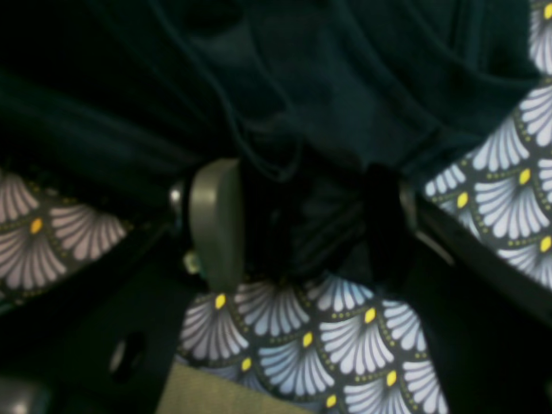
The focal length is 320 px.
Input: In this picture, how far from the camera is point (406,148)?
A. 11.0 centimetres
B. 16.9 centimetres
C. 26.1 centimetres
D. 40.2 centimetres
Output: A. 11.0 centimetres
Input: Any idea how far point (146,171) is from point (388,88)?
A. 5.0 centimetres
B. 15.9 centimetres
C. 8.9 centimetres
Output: C. 8.9 centimetres
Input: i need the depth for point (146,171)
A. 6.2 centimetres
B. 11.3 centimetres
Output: B. 11.3 centimetres
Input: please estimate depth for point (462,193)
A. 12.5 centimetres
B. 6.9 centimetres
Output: A. 12.5 centimetres
